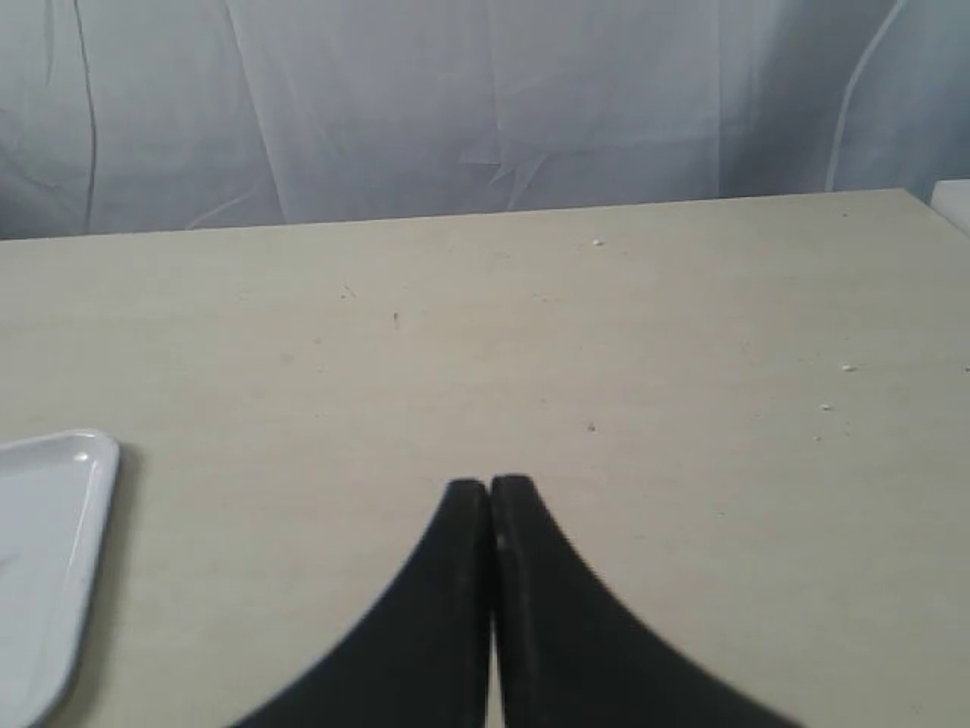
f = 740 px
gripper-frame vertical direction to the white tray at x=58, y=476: down
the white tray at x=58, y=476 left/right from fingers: left by 23.1 cm
